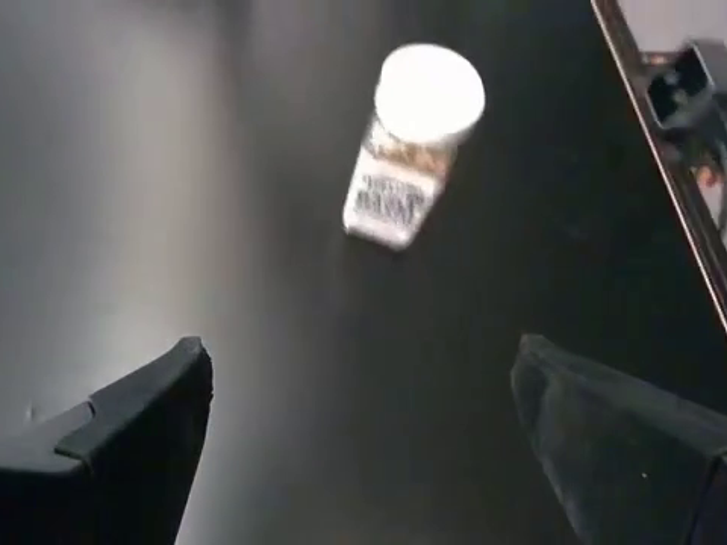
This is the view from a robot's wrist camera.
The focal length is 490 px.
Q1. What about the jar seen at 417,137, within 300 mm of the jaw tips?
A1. yep

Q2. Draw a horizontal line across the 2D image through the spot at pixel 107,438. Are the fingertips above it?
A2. yep

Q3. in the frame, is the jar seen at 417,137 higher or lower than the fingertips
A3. higher

